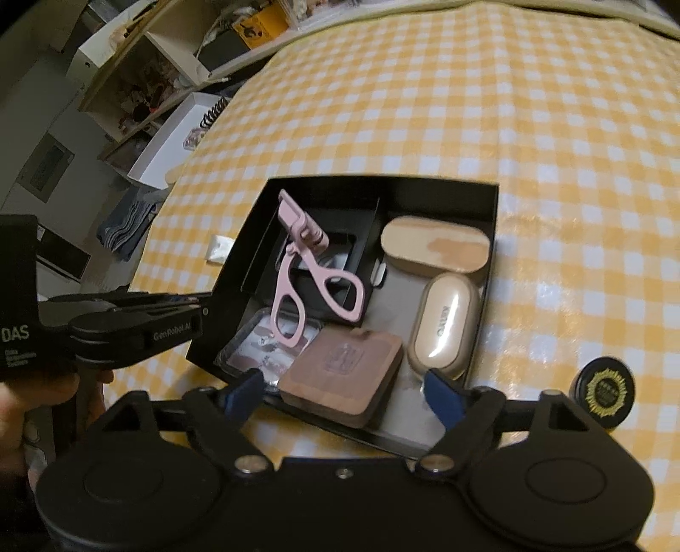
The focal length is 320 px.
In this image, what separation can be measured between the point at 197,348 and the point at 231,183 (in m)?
0.261

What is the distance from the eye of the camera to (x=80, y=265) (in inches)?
51.25

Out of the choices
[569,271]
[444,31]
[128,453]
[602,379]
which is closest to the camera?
[128,453]

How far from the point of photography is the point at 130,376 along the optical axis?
34.9 centimetres

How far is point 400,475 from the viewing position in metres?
0.053

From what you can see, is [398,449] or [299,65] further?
[299,65]

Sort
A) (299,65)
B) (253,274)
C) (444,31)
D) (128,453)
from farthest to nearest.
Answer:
1. (299,65)
2. (444,31)
3. (253,274)
4. (128,453)

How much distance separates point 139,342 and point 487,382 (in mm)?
216

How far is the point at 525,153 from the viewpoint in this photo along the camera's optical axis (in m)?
0.243

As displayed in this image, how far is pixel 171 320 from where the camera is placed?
0.154 meters

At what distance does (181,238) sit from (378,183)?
31.1 cm

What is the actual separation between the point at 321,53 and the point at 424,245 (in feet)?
1.511

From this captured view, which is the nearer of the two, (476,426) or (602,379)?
(476,426)

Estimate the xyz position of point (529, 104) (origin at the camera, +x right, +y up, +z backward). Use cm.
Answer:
(19.5, 20.6, -25.3)

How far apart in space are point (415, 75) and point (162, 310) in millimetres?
391

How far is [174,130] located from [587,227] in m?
0.938

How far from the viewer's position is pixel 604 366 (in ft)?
0.503

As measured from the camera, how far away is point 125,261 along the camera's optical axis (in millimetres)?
1015

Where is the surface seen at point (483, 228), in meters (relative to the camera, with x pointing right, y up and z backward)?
(0.102, 0.050, -0.220)

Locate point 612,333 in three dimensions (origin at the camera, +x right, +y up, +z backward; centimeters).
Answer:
(19.3, -2.8, -17.0)

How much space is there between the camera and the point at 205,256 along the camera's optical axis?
35.7 centimetres

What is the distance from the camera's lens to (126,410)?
0.068m

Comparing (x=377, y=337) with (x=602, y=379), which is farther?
(x=377, y=337)
